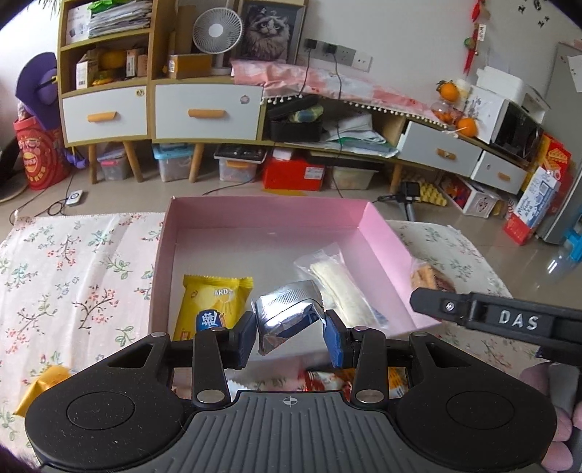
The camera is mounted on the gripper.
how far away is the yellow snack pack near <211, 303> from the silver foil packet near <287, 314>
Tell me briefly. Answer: The distance is about 4 inches.
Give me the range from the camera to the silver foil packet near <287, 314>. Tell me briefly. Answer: Approximately 5 inches.
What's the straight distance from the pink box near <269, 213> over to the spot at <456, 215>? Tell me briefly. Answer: Around 50 inches.
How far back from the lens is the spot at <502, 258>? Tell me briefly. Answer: Depth: 41 inches.
